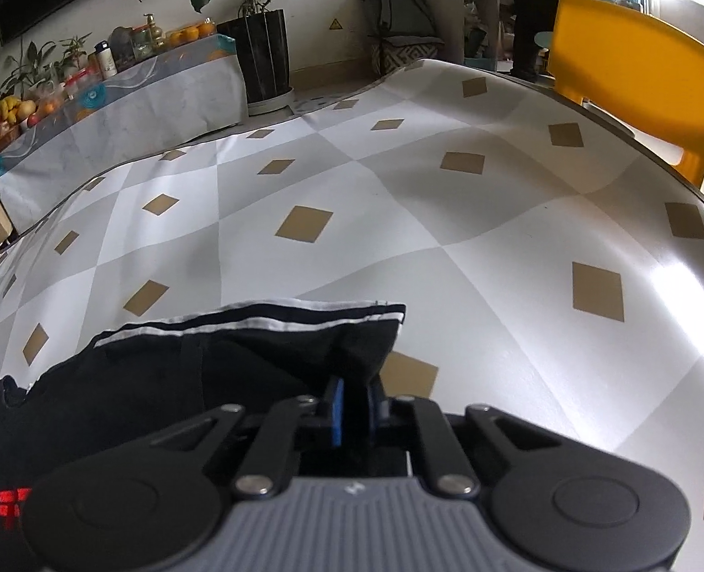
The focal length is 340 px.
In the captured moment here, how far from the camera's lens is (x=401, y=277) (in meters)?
0.232

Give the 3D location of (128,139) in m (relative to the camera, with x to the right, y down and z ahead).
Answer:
(-0.905, -0.607, 1.079)

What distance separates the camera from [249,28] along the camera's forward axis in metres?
1.027

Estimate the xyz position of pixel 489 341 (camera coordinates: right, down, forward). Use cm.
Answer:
(8.1, 3.2, 18.9)

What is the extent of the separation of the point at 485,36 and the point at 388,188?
1671 mm

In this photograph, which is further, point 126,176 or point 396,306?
point 126,176

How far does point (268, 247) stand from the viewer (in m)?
0.297

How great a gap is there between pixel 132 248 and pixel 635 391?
1.633 ft

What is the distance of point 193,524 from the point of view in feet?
0.135

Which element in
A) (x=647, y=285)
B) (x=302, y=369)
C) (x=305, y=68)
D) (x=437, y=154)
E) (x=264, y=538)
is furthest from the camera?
(x=305, y=68)

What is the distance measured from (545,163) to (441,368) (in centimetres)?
27.8

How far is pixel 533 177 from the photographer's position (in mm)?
296

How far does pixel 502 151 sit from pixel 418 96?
0.269m

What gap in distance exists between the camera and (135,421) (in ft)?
0.468

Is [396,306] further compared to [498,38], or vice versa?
[498,38]

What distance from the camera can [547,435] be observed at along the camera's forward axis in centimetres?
6.8

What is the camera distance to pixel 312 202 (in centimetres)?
33.3

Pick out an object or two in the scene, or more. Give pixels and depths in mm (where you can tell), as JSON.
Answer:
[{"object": "yellow chair", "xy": [621, 70]}, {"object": "striped black sleeve", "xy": [255, 345], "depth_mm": 188}, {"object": "dark plant pot", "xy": [265, 56], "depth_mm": 1145}]
